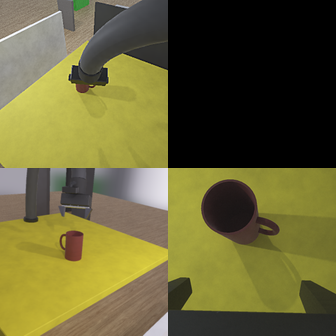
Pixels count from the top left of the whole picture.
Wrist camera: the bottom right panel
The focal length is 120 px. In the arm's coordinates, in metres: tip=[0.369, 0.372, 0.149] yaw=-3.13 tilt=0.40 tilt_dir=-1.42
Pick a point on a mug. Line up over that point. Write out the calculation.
Mug: pixel (234, 212)
Spot straight below the gripper: (256, 269)
Offset right in the image: about -0.048 m
Offset up in the image: about 0.118 m
Image right, in the arm's axes = (cos(yaw), sin(yaw)) = (cos(-3.13), sin(-3.13)) = (-1.000, -0.012)
Image up, in the arm's axes = (-sin(yaw), cos(yaw)) = (0.012, -1.000)
Move = offset right * image right + offset up * image up = -0.048 * (-1.000, -0.012) + 0.118 * (0.012, -1.000) = (0.049, -0.117) m
Target = tip + move = (0.369, 0.372) + (0.049, -0.117) = (0.418, 0.255) m
Distance to move = sqrt(0.049^2 + (-0.117)^2) = 0.127 m
Lined up to begin with (within 0.02 m)? 0.127 >= 0.02, so no
